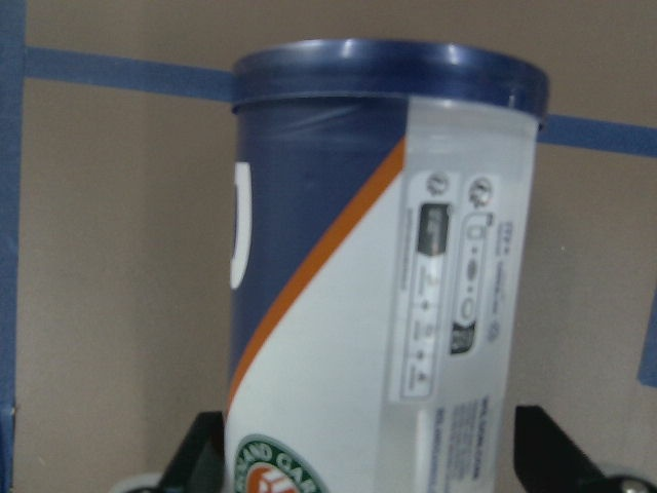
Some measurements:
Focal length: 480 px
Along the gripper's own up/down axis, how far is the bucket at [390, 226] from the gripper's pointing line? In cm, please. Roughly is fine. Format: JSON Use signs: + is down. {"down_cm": -7}
